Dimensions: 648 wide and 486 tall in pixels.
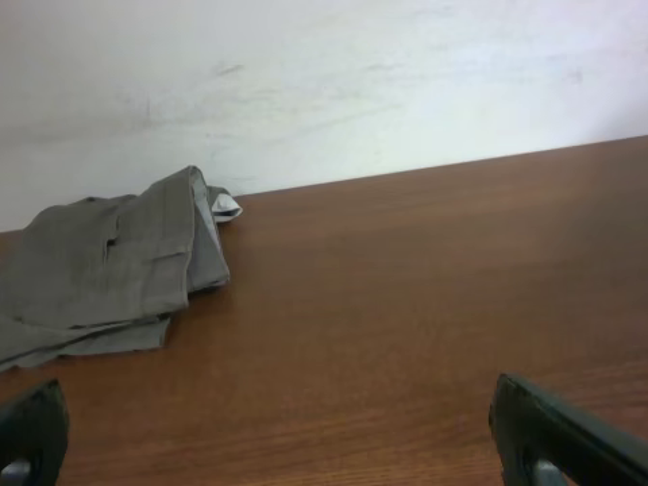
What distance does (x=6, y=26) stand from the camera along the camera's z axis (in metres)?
0.482

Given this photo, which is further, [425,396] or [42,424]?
[425,396]

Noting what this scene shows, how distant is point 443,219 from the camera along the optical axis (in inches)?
19.89

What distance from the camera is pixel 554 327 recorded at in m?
0.347

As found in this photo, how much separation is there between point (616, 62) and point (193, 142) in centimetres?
56.4

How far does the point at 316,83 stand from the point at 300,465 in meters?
0.453

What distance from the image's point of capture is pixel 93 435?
288 millimetres

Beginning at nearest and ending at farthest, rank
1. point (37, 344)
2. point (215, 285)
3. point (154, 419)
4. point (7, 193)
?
point (154, 419)
point (37, 344)
point (215, 285)
point (7, 193)

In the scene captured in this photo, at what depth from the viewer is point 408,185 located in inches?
23.37

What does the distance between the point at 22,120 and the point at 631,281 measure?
2.265ft

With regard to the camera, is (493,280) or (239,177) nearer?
(493,280)

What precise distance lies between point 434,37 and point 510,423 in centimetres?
55.8

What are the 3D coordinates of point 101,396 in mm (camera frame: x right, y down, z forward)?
(-169, 117, 319)

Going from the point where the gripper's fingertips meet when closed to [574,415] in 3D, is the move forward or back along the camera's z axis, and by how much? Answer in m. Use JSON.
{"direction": "back", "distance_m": 0.018}

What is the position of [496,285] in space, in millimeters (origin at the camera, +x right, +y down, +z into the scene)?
(149, 37, 397)

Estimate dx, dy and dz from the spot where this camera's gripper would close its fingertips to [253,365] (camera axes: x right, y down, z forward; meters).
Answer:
(-0.045, 0.061, 0.241)

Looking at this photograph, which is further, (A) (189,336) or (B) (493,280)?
(B) (493,280)

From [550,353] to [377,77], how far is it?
39.2 cm

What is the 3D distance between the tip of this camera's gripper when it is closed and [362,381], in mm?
233

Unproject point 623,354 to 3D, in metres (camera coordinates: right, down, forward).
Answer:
(0.205, 0.077, 0.320)

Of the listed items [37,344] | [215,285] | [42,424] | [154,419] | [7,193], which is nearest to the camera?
[42,424]

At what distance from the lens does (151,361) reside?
1.141ft

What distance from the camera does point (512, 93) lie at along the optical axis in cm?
60.7

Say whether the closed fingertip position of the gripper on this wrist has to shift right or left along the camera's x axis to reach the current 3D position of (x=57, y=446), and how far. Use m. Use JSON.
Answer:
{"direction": "left", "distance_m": 0.045}

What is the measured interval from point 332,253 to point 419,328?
14.1 centimetres

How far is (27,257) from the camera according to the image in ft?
1.490

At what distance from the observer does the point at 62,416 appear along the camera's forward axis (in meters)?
0.089
